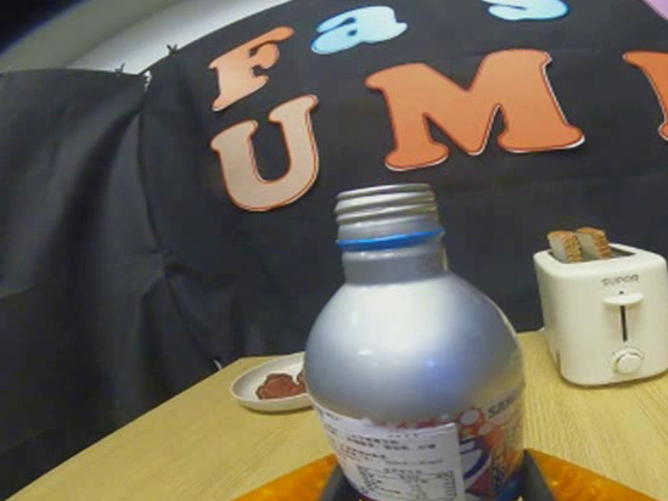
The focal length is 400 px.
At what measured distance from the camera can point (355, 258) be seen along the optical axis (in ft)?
0.350

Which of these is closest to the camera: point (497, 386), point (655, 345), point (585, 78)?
point (497, 386)

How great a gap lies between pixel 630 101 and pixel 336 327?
0.771m

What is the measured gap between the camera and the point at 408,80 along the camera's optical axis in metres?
0.747

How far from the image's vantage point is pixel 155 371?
3.215 ft

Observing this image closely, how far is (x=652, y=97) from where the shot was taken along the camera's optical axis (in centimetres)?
51.6

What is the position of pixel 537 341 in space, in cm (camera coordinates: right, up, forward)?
(29.2, -14.5, 50.7)

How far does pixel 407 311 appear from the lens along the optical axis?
9.8 cm

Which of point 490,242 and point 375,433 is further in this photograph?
point 490,242

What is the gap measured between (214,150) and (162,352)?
631 mm

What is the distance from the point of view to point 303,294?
0.950 metres

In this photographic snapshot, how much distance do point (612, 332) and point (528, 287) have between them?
1.298 ft

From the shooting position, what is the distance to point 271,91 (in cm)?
90.9

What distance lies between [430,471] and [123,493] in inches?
17.66

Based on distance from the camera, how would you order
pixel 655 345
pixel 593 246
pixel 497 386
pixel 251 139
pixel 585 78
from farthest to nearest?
pixel 251 139 → pixel 585 78 → pixel 593 246 → pixel 655 345 → pixel 497 386

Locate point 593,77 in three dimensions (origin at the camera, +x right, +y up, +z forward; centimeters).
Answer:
(44.5, 40.9, 56.9)

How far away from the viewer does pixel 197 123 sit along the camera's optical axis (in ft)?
3.420

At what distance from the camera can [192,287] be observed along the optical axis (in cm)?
107.3

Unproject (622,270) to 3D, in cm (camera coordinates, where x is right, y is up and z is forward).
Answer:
(26.2, -1.1, 29.7)

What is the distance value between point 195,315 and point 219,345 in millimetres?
119

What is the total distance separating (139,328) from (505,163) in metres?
0.990

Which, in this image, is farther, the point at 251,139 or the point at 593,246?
the point at 251,139

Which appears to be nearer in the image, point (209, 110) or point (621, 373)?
point (621, 373)
